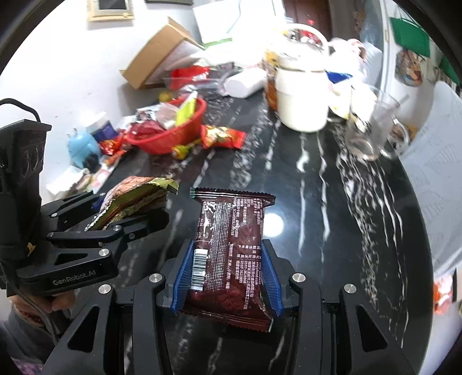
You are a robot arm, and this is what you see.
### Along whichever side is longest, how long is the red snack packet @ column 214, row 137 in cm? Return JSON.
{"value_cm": 7.9}

